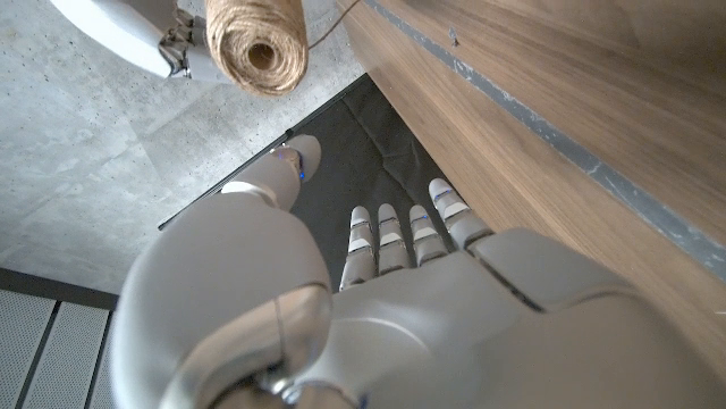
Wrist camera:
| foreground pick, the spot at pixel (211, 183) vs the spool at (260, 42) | The spool at (260, 42) |
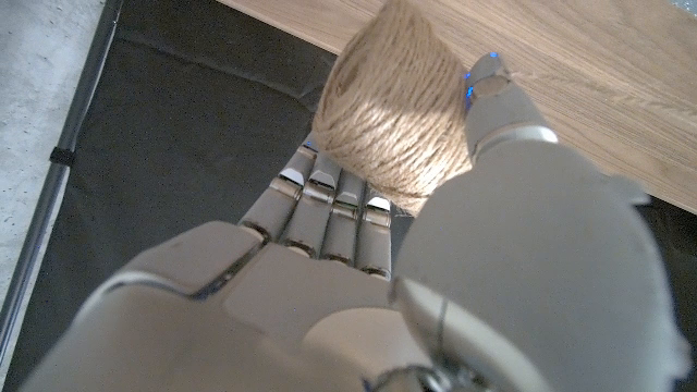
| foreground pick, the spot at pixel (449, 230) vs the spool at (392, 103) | The spot at pixel (449, 230) |
